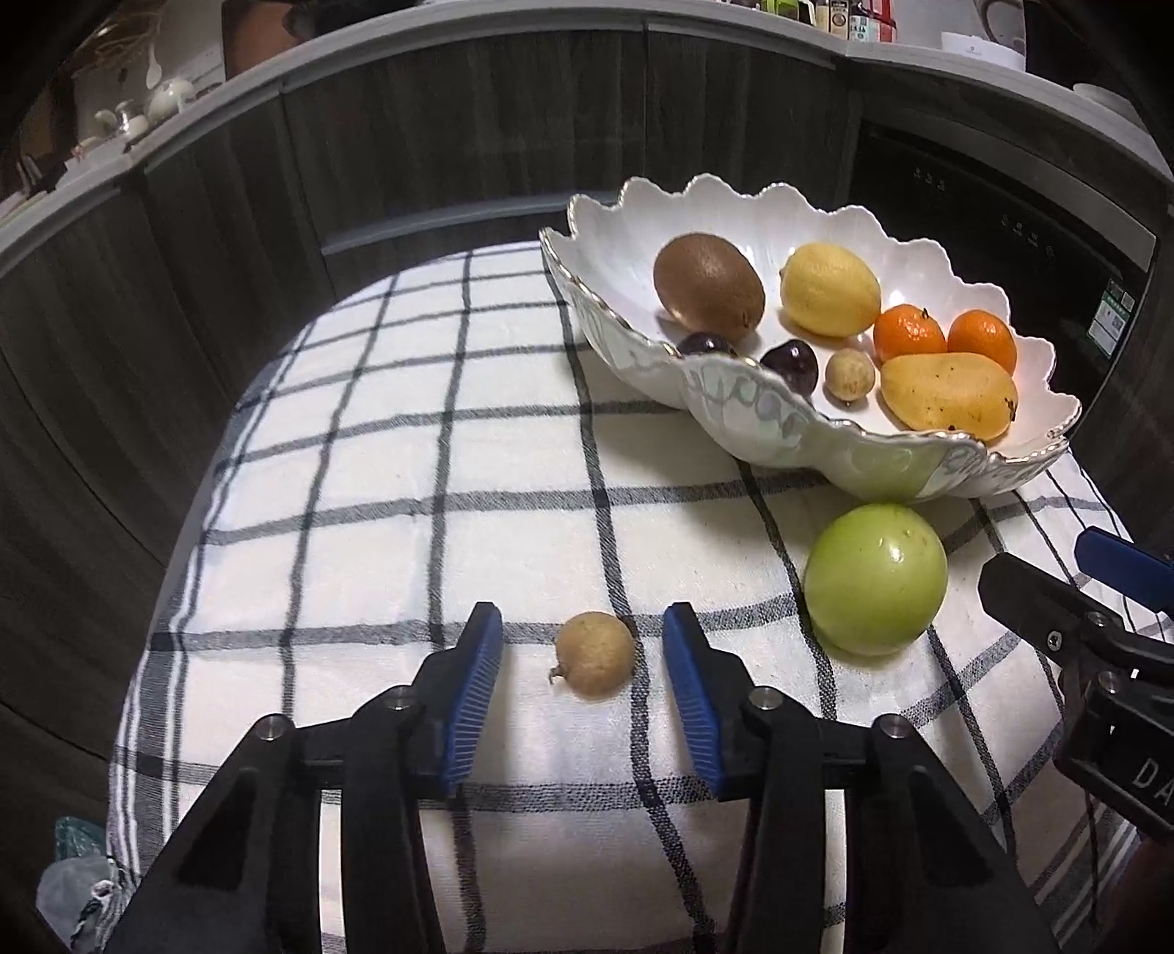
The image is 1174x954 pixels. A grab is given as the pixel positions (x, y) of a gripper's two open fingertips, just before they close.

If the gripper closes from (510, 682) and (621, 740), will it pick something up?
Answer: No

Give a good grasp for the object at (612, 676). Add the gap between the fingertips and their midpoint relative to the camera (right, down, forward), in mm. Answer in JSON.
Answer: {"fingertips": [[521, 660], [666, 660]], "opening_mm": 42, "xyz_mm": [4, 46, 124]}

